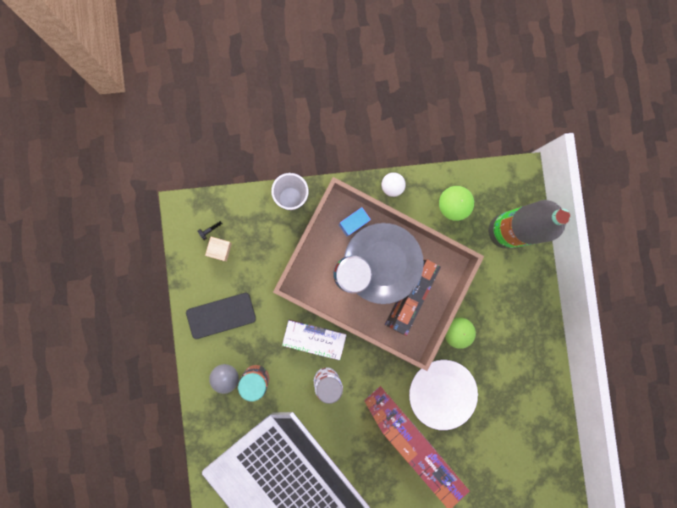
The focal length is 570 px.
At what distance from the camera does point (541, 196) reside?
1444mm

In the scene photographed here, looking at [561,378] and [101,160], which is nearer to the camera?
[561,378]

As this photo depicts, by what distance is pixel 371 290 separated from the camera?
4.417 feet

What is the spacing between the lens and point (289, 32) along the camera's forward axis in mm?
2386

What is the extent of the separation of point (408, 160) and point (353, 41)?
1.806ft

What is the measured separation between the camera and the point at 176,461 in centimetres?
226.5

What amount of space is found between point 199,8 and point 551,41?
1492 mm

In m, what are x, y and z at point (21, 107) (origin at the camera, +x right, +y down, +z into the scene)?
(-1.264, -0.586, 2.292)

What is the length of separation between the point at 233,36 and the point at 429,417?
174.8 centimetres

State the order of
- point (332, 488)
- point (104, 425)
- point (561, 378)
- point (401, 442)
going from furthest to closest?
point (104, 425) → point (561, 378) → point (332, 488) → point (401, 442)

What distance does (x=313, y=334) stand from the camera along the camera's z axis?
53.07 inches

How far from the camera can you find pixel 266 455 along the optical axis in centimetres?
135.2

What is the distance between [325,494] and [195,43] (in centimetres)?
183.0

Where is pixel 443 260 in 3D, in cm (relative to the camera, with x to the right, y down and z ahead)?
(25.9, 1.6, 141.5)

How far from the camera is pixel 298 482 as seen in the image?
1354 millimetres

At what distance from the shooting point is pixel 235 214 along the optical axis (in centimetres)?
138.7

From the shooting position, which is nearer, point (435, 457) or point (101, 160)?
point (435, 457)
